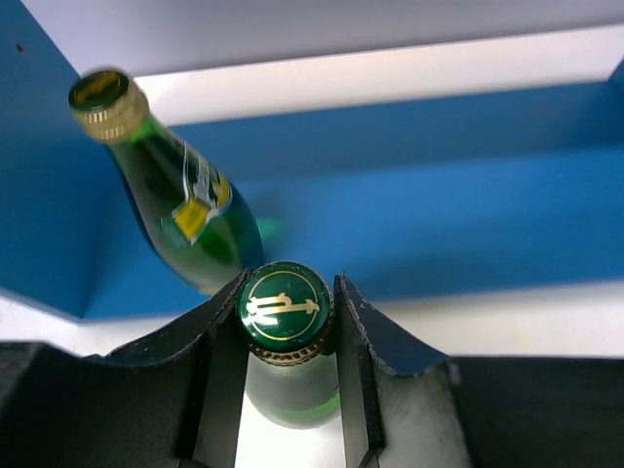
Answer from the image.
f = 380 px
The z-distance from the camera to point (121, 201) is 35.5 cm.
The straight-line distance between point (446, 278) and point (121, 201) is 29.6 cm.
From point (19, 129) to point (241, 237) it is 16.9 cm.
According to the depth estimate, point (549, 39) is 40.7 cm from the camera.
